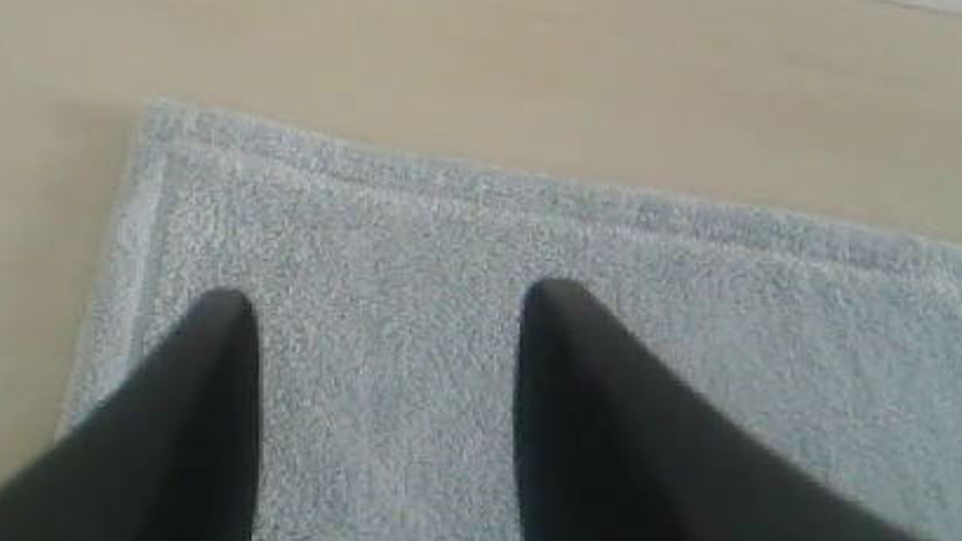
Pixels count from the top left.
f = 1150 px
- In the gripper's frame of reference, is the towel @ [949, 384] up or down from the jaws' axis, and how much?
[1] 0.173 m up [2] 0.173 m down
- [2]
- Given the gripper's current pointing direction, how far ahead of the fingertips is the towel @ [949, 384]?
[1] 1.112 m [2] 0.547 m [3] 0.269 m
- [3]
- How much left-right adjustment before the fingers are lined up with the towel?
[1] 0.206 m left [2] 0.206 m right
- [2]
